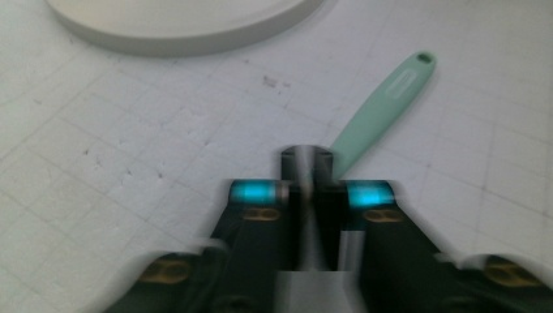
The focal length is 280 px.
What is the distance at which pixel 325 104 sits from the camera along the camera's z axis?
14.3 cm

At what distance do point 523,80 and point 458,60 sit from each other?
34 mm

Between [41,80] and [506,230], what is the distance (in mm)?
235

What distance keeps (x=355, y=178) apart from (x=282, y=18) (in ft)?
0.358

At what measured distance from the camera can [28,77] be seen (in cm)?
15.6

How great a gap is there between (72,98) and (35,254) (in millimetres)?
81

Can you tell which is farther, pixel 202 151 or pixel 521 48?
pixel 521 48

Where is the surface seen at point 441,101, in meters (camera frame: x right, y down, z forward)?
(0.085, -0.028, 0.145)

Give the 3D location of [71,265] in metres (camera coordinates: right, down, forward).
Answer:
(-0.077, 0.041, 0.105)

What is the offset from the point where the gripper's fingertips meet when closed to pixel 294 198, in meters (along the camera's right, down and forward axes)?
(-0.005, 0.004, -0.036)

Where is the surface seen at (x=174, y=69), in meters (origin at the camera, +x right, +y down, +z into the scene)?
(-0.057, -0.048, 0.157)

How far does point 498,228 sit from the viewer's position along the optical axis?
111mm

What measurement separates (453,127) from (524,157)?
3.2cm

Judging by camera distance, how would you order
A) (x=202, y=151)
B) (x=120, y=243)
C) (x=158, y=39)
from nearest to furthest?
1. (x=120, y=243)
2. (x=202, y=151)
3. (x=158, y=39)

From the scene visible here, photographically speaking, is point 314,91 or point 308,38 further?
point 308,38

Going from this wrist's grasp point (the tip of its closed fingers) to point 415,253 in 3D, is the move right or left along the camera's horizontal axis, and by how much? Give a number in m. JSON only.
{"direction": "right", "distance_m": 0.019}

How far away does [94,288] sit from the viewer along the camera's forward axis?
0.101 metres

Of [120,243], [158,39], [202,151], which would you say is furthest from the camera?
[158,39]

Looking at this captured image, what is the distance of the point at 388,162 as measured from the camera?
12.6 centimetres

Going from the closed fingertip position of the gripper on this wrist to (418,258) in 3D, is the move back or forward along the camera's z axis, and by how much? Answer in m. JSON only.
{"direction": "back", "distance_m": 0.058}

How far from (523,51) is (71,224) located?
9.77 inches

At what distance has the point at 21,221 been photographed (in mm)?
114

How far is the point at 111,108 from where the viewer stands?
143 millimetres

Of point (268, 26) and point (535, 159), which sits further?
point (268, 26)

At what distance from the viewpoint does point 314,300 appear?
9.5 centimetres

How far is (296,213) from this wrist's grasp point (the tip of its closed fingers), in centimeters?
3.6

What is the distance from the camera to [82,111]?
14.3cm
